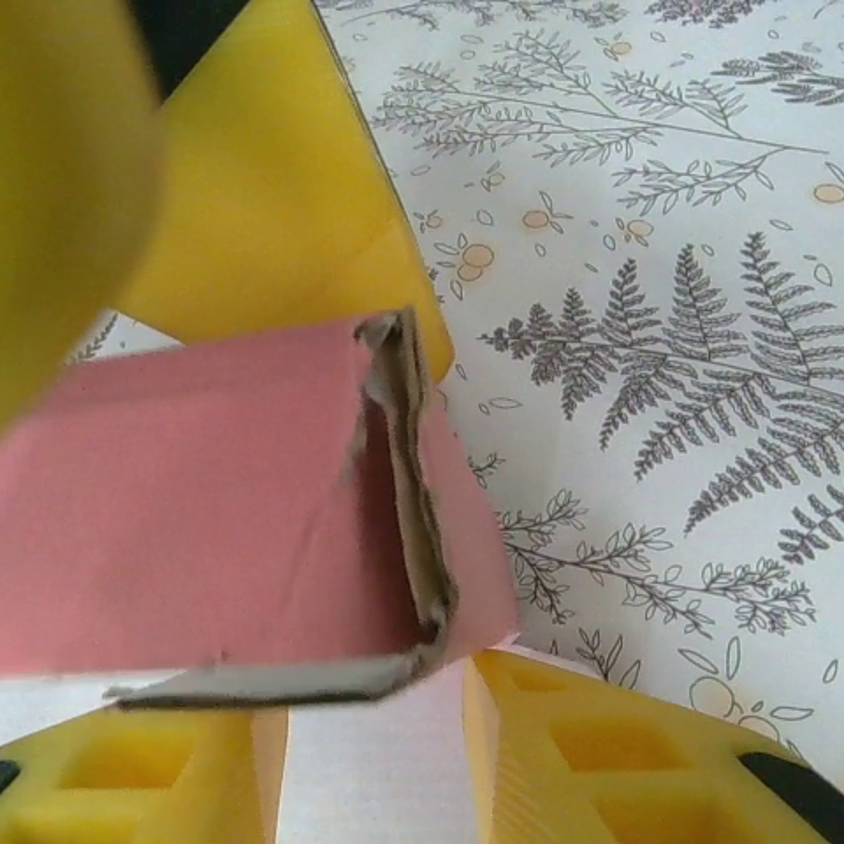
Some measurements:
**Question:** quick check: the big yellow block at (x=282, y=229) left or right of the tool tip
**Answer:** The big yellow block at (x=282, y=229)? left.

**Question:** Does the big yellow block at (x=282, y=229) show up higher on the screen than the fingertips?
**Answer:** Yes.

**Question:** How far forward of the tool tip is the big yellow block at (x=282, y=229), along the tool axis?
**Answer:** Around 3 cm forward.

